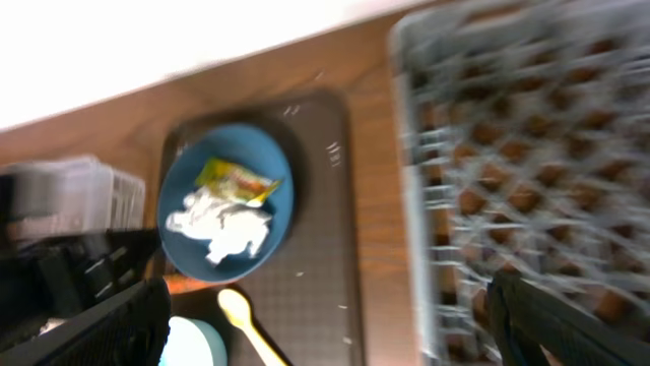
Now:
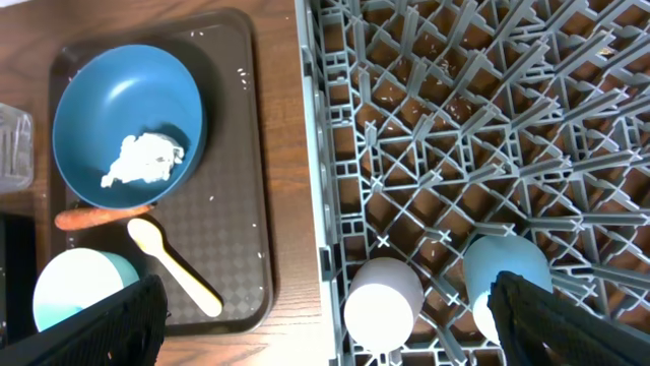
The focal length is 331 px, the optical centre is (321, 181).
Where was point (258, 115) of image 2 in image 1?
[349, 191]
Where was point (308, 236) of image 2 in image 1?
[400, 324]
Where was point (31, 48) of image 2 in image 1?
[150, 124]
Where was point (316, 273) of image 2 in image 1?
out of view
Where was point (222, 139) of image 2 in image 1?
[313, 215]
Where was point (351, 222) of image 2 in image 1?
[452, 316]
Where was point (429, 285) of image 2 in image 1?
out of view
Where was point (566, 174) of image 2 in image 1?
out of view
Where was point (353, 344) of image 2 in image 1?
out of view
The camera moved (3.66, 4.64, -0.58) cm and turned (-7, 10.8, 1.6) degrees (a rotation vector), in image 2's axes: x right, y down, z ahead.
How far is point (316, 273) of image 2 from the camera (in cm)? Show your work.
Same point in image 1: out of view, so can't triangulate
Depth by eye ≈ 38.7 cm
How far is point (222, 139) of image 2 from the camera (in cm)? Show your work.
Same point in image 1: (313, 215)
Lens distortion: small
Without the rotation = (313, 215) rotated by (7, -10.8, -1.6) degrees = (250, 176)
Shift in y = 176 - 139 = 37 px
Pixels from centre = 176 - 181 = -5 px
Depth = (focal length × move down - pixels from centre × move ahead) / shift = (331 × 4.64 - (-5) × (-0.58)) / 37 = (1535.84 - 2.9) / 37 = 1532.94 / 37 = 41.4 cm
